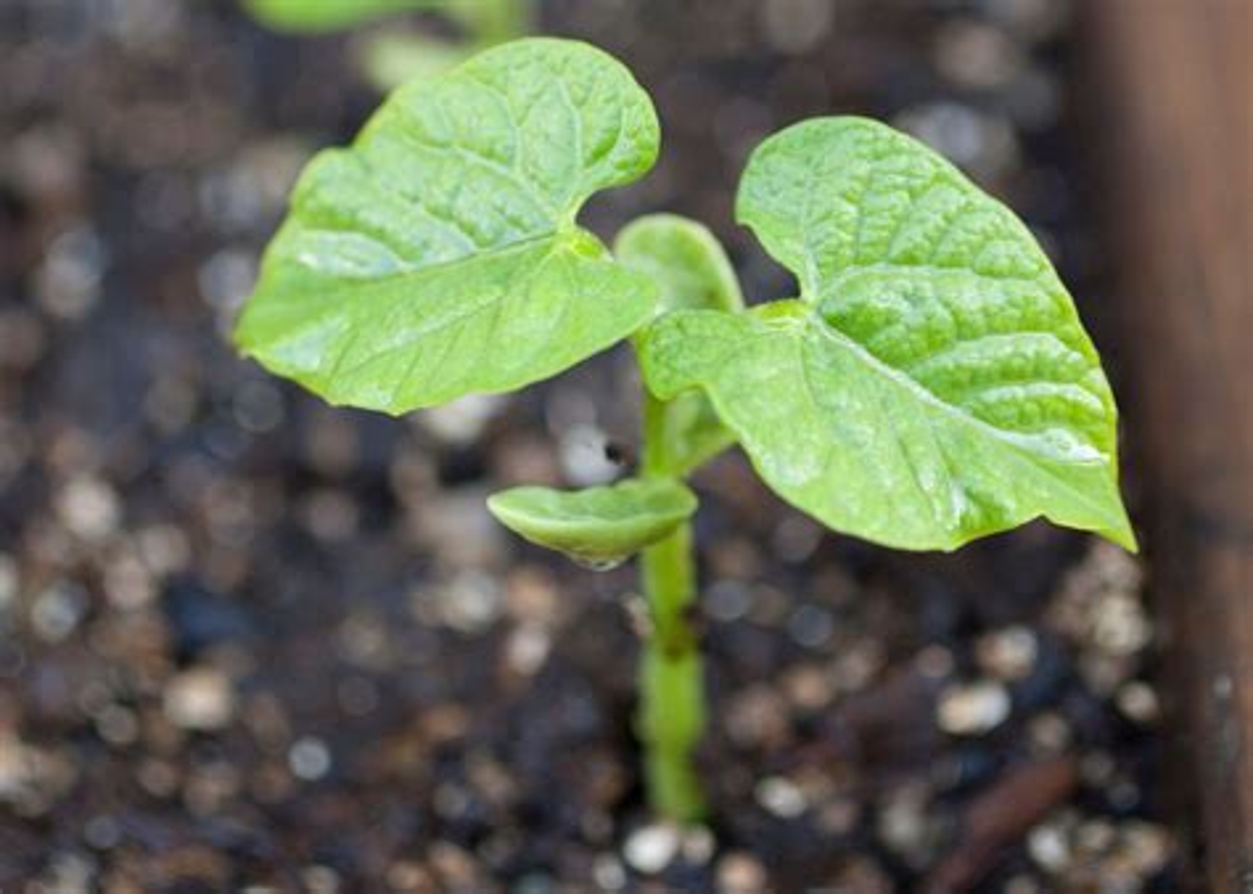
Operator: Need depth of the broad green leaf at (902, 353) from the camera.
Robot: About 10.2 in
Operator: Give the true size of the green stem along its longest axis.
Robot: About 1.7 in
Operator: What is the real-world size of the broad green leaf at (902, 353) at its longest?
Robot: About 1.8 in
Operator: How broad is the green seedling at (791, 382)?
Robot: About 3.0 in
Operator: Find the true width of the green stem.
Robot: About 0.2 in
